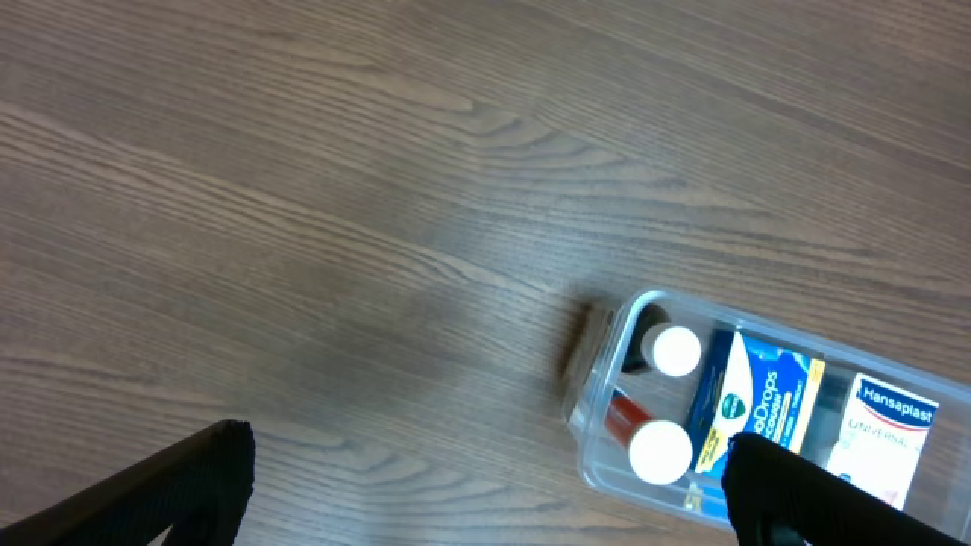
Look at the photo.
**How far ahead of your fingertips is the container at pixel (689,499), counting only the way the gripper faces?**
Around 15.5 cm

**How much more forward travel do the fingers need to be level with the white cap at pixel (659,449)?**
Around 12.3 cm

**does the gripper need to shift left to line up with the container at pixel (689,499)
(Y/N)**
N

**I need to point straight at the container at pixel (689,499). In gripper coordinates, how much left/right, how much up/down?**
Right 13.4 cm; down 20.5 cm

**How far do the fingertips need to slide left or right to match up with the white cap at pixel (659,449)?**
Right 9.2 cm

